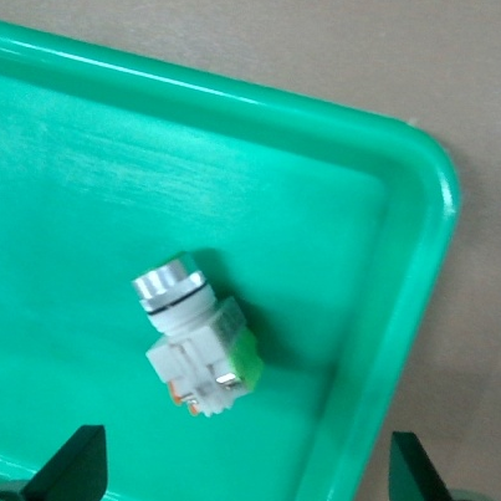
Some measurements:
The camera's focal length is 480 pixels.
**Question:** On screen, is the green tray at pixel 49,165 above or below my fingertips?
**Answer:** The green tray at pixel 49,165 appears above the fingertips in the image.

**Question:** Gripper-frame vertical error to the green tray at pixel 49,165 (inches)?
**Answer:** The gripper's vertical error to the green tray at pixel 49,165, expressed in its own frame, is 4.2 inches up.

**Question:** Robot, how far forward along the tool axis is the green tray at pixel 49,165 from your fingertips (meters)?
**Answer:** 0.052 meters from the fingertips.

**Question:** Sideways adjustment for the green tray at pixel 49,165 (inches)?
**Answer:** For the green tray at pixel 49,165: 3.5 inches left.

